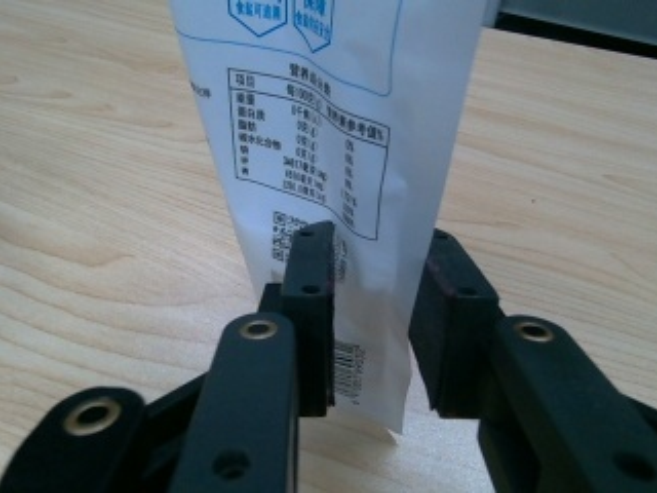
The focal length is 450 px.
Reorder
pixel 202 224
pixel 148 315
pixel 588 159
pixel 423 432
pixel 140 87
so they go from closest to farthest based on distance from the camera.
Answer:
pixel 423 432
pixel 148 315
pixel 202 224
pixel 588 159
pixel 140 87

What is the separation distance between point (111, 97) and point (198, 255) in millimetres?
162

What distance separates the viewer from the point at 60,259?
20.6 cm

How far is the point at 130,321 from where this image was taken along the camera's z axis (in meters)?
0.184

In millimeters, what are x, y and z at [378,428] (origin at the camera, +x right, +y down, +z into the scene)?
(18, 64, 156)

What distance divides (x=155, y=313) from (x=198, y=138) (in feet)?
0.407

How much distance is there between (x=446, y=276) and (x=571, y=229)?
17.3 cm

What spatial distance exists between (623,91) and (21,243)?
38.2 cm

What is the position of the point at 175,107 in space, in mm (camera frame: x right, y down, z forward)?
(-99, -90, 291)

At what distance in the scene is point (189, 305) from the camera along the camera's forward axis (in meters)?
0.190

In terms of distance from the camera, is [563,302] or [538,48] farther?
[538,48]

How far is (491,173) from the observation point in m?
0.248

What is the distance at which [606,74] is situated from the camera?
0.324m

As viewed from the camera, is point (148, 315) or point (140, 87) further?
point (140, 87)

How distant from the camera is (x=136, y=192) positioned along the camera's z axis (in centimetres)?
23.7

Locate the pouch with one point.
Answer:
(331, 101)

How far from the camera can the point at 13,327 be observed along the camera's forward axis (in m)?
0.182

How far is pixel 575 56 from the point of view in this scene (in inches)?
13.51
